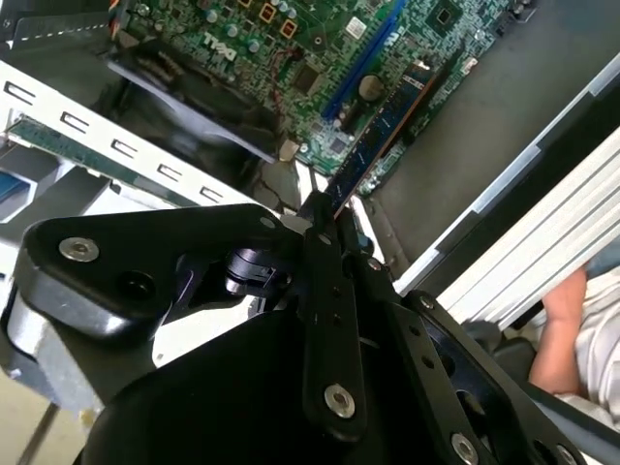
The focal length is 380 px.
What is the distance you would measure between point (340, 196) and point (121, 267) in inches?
3.78

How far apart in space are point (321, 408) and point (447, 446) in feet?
0.07

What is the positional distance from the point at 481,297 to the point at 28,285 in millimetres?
499

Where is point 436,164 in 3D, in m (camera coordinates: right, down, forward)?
(0.104, -0.055, 0.311)

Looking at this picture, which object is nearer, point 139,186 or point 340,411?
point 340,411

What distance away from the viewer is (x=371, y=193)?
1.229ft

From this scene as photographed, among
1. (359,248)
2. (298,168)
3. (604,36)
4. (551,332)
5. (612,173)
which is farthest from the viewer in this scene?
(551,332)

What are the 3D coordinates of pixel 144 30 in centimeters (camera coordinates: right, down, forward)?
(-12.4, -15.3, 28.8)

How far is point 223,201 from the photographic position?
0.636 feet

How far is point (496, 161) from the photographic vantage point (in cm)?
25.3

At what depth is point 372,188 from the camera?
1.225 feet

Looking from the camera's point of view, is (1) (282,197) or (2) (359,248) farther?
(1) (282,197)

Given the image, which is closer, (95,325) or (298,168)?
(95,325)

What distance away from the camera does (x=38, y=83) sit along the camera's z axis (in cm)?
15.9

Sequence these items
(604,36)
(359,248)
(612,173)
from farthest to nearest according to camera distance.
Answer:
1. (612,173)
2. (604,36)
3. (359,248)

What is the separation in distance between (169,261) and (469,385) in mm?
79

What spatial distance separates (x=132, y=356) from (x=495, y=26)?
0.35 meters

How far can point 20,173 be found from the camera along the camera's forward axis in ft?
1.02

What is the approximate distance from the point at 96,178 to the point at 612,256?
958mm

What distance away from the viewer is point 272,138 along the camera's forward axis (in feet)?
0.77

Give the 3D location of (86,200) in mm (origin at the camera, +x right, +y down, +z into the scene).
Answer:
(-181, -26, 309)

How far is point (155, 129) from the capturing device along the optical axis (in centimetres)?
18.9

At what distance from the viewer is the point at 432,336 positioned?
10.7cm
